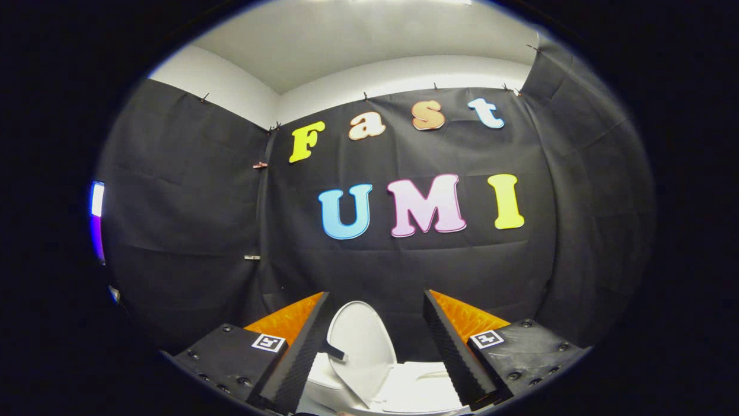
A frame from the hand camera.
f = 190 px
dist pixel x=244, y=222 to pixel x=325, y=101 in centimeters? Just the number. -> 155.1
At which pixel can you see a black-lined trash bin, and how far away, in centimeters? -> not in the image
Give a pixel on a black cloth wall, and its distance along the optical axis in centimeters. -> x=407, y=262, 89.3 centimeters
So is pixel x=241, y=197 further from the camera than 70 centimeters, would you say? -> yes
